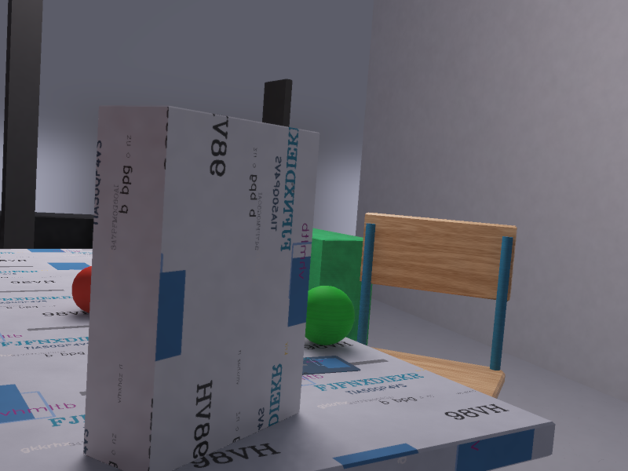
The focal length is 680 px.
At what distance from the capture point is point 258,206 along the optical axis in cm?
46.6

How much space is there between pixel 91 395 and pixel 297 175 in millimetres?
207

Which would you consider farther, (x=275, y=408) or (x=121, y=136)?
(x=275, y=408)

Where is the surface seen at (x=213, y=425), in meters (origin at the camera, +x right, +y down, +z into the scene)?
(-0.066, 0.126, 0.450)

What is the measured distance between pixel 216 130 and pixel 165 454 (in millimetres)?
200

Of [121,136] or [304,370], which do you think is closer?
[121,136]

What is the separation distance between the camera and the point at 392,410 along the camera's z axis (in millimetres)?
564

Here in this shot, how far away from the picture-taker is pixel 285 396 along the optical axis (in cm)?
52.0

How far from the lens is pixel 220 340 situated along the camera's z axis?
446mm

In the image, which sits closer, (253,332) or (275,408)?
(253,332)

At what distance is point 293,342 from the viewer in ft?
1.71

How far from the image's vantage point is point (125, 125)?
1.325ft

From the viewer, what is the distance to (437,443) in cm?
49.8

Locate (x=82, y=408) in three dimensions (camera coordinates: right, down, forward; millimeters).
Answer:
(-176, 132, 516)

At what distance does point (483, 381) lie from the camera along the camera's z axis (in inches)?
67.42

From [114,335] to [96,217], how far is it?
0.07m

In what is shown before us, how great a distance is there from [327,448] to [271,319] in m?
0.10
